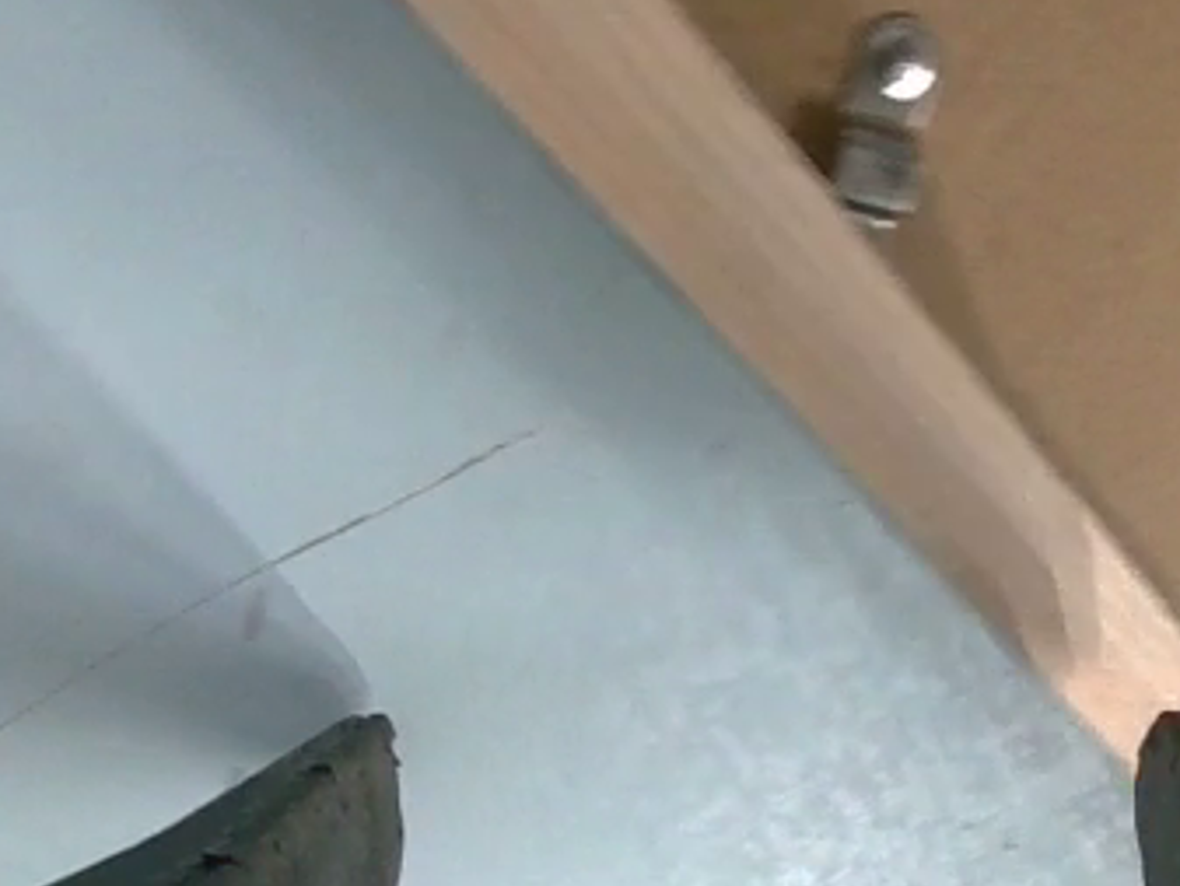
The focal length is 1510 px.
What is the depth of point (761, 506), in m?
0.157
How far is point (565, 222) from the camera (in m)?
0.135
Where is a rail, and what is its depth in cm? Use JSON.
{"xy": [688, 103], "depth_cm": 12.7}
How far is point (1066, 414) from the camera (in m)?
0.159
